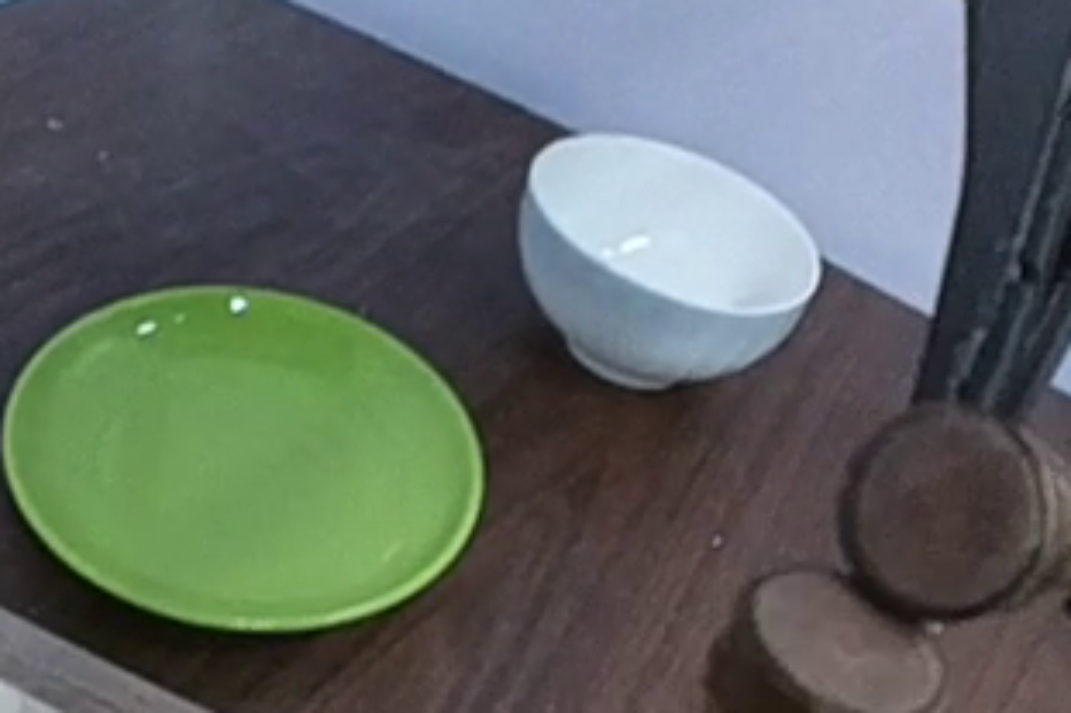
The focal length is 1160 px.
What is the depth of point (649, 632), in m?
0.358
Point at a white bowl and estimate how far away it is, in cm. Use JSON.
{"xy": [635, 301], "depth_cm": 39.7}
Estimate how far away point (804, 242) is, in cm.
44.9
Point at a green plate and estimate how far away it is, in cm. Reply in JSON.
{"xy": [232, 456], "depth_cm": 36.2}
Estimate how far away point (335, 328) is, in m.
0.406
